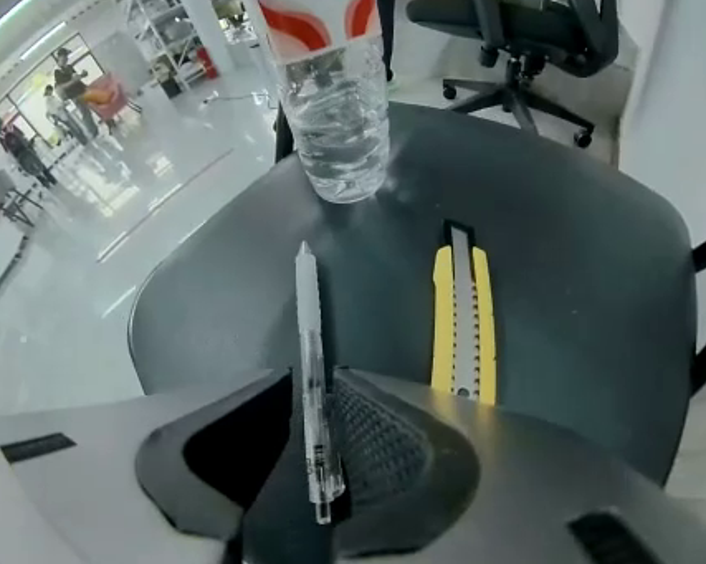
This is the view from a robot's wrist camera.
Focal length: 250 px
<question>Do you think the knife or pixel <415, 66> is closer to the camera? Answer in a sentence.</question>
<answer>It's the knife.</answer>
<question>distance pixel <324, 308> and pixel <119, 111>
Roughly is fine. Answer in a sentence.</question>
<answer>It comes to 431 cm.</answer>
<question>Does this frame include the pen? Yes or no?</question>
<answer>yes</answer>
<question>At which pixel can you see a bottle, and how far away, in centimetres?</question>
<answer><328, 45>, 8 cm</answer>
